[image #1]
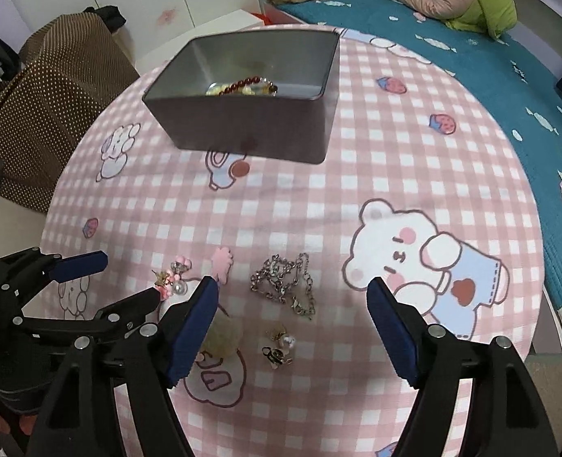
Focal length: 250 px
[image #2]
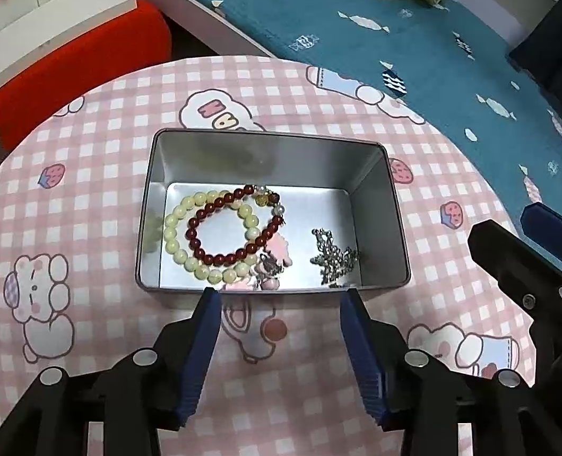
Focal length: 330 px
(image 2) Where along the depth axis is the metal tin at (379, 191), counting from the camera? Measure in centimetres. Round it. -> 21 cm
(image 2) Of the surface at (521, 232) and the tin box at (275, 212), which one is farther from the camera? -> the surface at (521, 232)
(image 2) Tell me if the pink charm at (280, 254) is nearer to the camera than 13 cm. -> no
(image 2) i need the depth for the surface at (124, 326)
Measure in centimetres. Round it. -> 19 cm
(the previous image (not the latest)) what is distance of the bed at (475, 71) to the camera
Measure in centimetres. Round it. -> 55 cm
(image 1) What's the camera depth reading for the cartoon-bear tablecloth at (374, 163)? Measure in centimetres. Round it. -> 18 cm
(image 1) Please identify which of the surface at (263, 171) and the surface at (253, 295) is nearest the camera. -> the surface at (253, 295)
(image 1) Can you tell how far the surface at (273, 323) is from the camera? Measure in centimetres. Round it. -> 16 cm
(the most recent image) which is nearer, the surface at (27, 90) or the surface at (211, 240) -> the surface at (211, 240)
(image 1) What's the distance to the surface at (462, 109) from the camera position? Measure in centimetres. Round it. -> 19 cm
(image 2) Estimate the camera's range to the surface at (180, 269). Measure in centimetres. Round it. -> 21 cm
